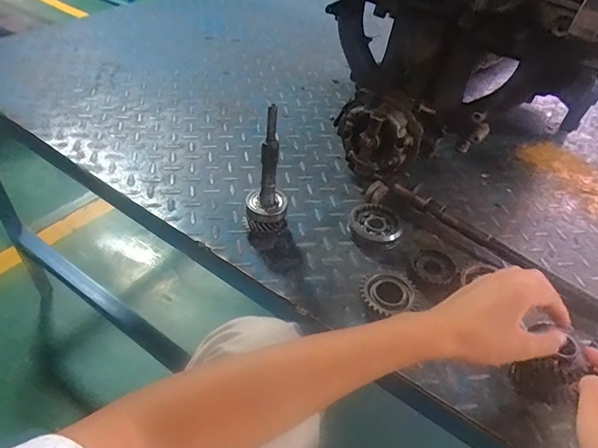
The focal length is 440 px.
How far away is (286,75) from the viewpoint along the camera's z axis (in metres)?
0.943

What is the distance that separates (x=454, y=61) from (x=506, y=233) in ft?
0.832

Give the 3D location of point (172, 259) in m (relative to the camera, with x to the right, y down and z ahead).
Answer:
(-0.443, 0.125, 1.560)

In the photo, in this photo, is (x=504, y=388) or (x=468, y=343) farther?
(x=504, y=388)

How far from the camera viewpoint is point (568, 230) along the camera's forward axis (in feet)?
2.078

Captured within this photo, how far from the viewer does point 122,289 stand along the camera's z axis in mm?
1517

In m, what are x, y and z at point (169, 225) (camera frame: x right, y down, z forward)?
(-0.173, 0.002, 0.594)

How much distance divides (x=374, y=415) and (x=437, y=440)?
159mm

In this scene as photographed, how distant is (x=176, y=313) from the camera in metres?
1.393

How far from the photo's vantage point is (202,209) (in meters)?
0.617

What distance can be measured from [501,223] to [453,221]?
0.297ft

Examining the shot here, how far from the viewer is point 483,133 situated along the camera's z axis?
0.632 metres

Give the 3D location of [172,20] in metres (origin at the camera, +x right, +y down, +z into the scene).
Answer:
(-0.298, -0.480, 1.050)

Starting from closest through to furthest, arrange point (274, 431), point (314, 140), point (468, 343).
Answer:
point (274, 431), point (468, 343), point (314, 140)

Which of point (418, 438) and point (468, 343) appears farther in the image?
point (418, 438)

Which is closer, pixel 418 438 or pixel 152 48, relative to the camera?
pixel 152 48

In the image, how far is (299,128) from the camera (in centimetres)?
78.7

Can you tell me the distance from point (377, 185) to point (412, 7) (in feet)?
0.789

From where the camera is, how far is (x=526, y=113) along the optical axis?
86.9cm

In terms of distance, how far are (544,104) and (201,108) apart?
686 mm

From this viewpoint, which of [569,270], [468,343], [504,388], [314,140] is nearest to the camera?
[468,343]

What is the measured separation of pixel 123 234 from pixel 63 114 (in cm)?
91.6

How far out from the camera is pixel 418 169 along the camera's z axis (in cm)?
70.8
